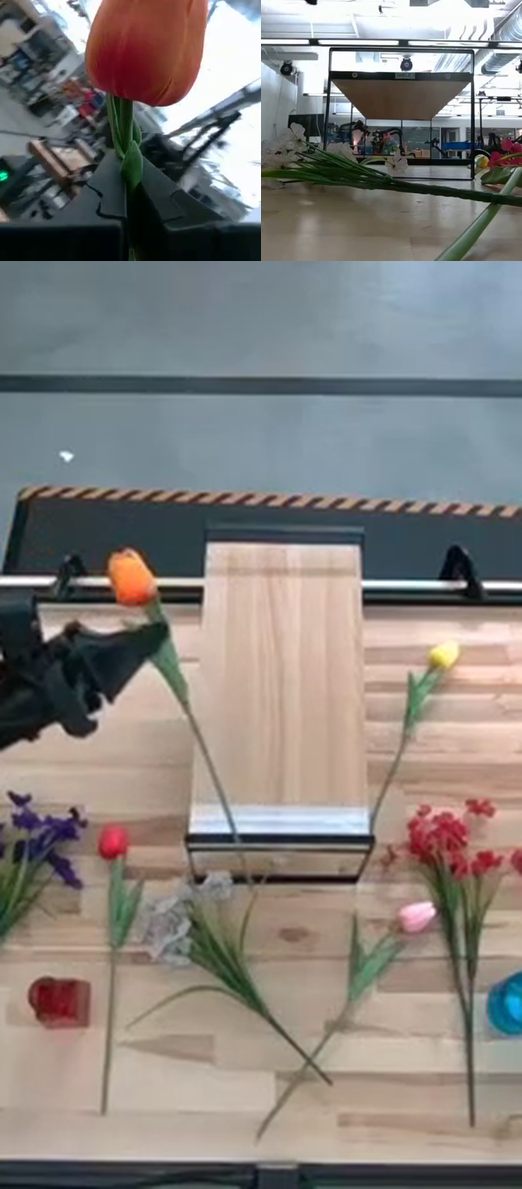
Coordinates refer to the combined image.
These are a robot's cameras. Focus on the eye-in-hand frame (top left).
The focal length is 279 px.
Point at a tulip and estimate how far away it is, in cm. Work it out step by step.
Position in the image: (150, 34)
Edges: (93, 22), (203, 37)
Size in pixels = √((203 − 93)² + (37 − 22)²) = 111 px
Actual size ≈ 3.3 cm
Depth = focal length × actual size ÷ size in pixels = 279 × 3.3 ÷ 111 = 8.3 cm
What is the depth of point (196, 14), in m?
0.079
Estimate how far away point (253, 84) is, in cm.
252.8
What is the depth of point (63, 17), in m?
5.464
